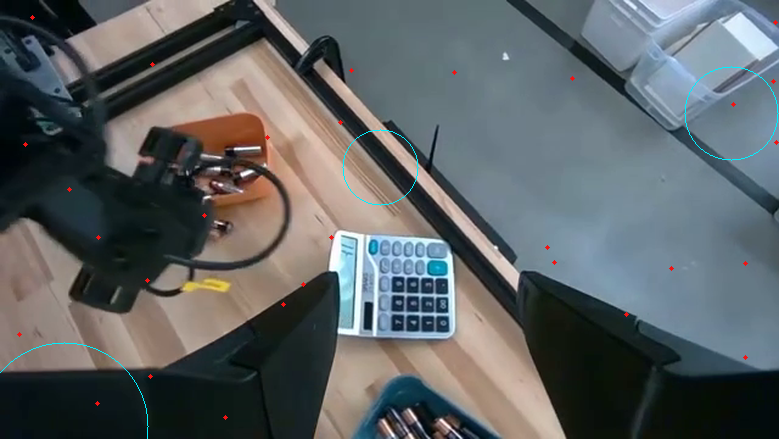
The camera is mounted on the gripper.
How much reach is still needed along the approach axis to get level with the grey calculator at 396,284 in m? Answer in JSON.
{"value_m": 0.306}

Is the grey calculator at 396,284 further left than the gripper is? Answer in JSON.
{"value": true}

